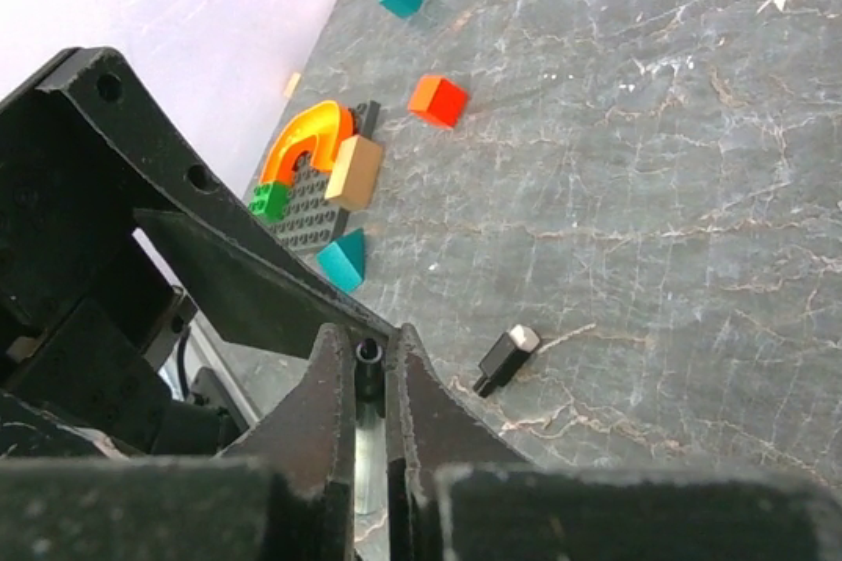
Which do the jaws come closer to, the red cube or the black cap?
black cap
